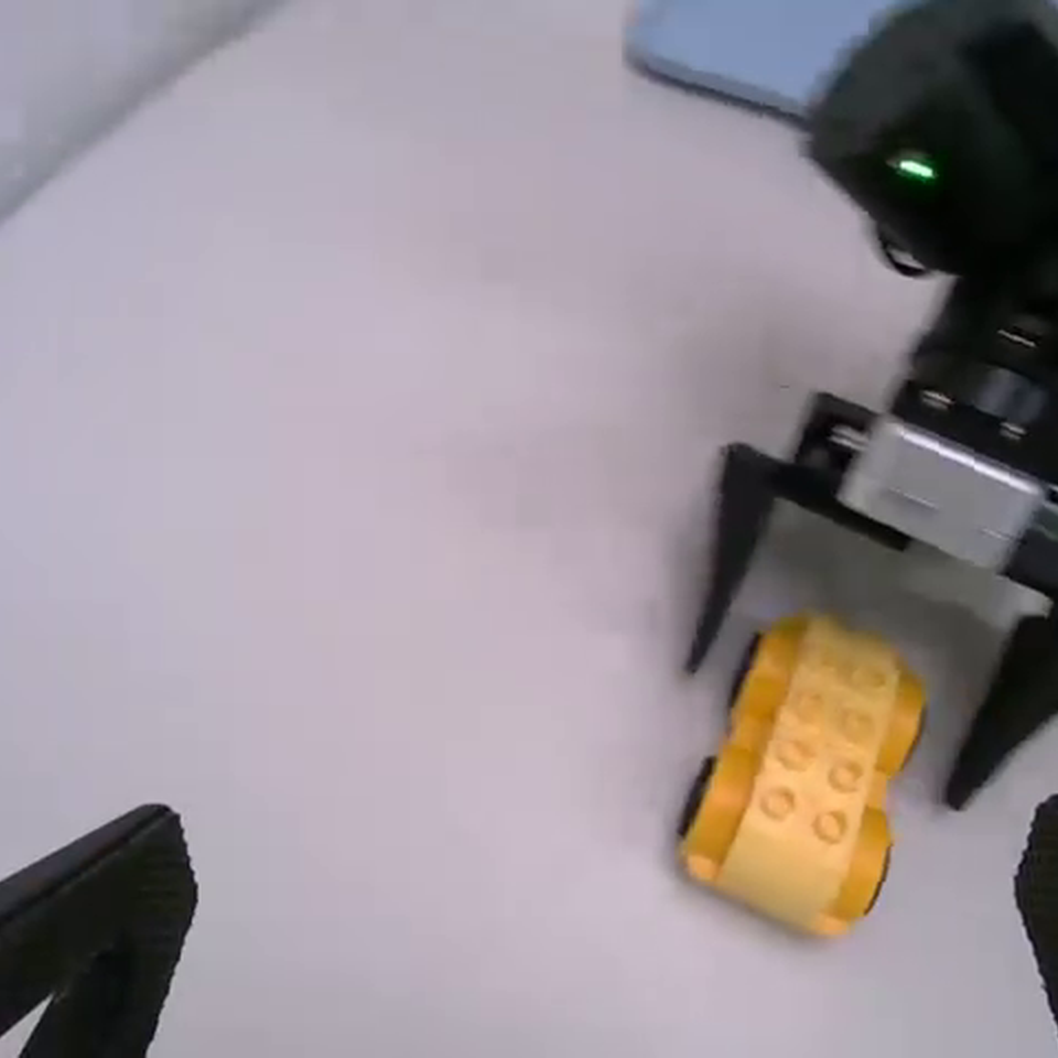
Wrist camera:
Measure the car at [801, 761] for me, longest side. Report lengths in millimetres.
Answer:
I'd put the car at [801, 761] at 95 mm.
What's the camera depth reading for the car at [801, 761]? Report lengths in millimetres.
Answer:
Maybe 254 mm.
how wide is the car at [801, 761], more than 100 mm?
Answer:
nope
